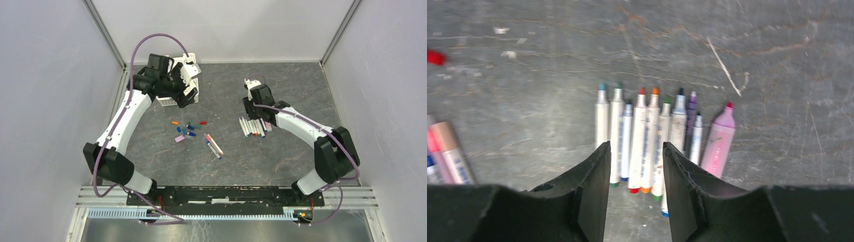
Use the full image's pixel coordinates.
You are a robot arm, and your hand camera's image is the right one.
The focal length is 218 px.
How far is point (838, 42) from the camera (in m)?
0.223
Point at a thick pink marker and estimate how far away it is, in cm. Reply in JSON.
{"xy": [719, 143], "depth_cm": 22.3}
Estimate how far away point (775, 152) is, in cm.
24.0
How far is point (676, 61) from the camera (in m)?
0.224
